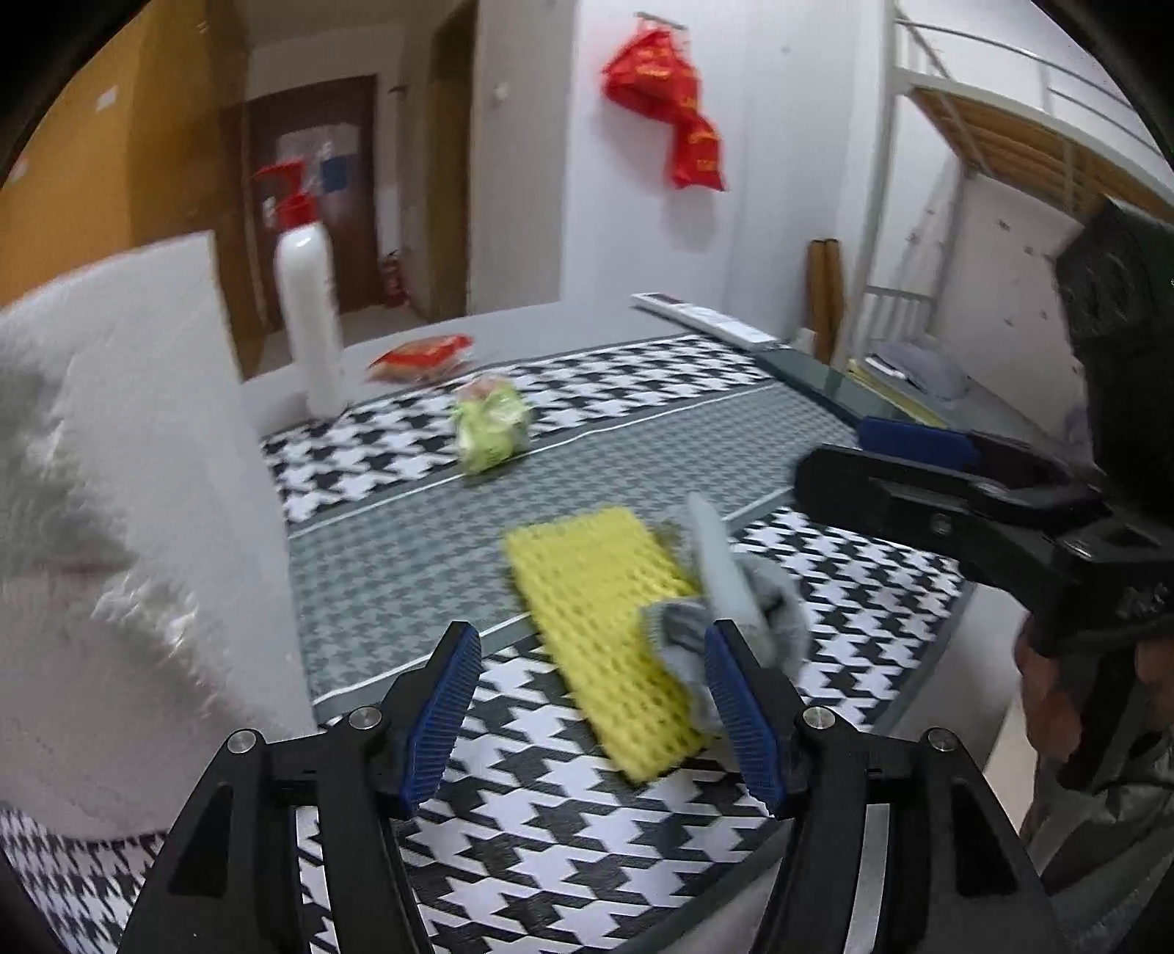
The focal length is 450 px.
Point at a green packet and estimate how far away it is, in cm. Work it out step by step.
Location: (491, 415)
Edge pixels: (456, 436), (526, 404)
Size in pixels = √((526 - 456)² + (436 - 404)²) = 77 px
Physical size ≈ 4.4 cm
Distance from the camera = focal length × physical size / size in pixels = 450 × 4.4 / 77 = 25.7 cm
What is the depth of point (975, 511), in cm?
6.5
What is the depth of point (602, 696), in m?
0.148
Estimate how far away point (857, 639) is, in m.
0.175
